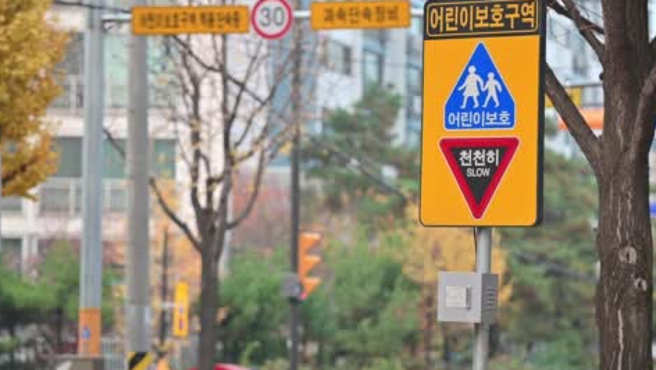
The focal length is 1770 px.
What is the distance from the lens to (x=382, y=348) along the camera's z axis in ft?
173

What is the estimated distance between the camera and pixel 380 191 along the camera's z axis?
5958cm

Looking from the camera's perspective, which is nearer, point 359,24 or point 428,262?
point 359,24

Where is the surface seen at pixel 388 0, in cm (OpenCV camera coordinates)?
(80, -243, 2337)

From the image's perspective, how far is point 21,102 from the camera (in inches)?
938

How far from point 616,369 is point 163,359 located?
116 feet

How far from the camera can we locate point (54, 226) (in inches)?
2203

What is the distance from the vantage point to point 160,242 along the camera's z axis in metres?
57.6

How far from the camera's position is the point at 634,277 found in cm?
1146

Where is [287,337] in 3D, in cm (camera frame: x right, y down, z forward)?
(-122, 453, 5273)

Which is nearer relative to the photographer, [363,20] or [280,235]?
[363,20]

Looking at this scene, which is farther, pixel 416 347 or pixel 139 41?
pixel 416 347

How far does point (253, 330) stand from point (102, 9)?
27246 millimetres

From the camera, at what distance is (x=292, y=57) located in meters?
31.8

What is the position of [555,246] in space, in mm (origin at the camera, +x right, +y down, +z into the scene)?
(7341, 1998, 57280)

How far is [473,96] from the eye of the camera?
401 inches

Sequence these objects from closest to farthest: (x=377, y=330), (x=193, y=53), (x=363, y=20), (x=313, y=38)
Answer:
(x=363, y=20), (x=193, y=53), (x=313, y=38), (x=377, y=330)

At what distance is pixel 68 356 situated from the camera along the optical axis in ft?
86.0

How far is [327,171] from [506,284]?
26.0 ft

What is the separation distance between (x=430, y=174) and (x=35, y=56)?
564 inches

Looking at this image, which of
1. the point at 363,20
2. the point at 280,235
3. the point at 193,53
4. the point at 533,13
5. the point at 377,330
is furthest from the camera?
the point at 280,235

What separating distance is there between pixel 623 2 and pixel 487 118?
6.72 feet

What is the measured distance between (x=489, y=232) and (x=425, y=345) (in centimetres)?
4518
